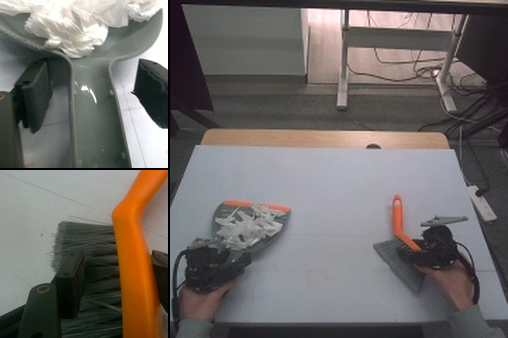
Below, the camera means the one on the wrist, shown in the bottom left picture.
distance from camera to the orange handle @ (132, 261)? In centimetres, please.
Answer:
8.4 centimetres
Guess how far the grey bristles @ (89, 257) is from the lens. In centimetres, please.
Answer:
11.5 centimetres
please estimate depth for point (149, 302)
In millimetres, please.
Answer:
72 millimetres
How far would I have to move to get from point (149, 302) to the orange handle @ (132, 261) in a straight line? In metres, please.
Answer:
0.024 metres
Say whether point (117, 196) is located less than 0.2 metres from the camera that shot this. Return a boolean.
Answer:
True
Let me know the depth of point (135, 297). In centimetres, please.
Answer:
7.6 centimetres
